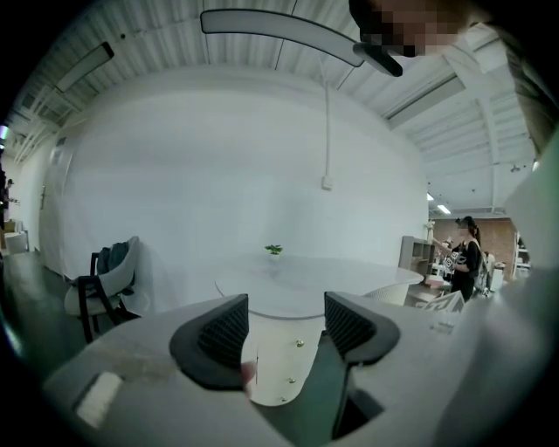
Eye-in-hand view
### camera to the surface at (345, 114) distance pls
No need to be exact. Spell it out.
one hundred four centimetres

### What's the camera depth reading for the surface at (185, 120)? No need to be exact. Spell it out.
seventy-one centimetres

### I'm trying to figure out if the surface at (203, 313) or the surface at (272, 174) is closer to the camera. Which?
the surface at (203, 313)

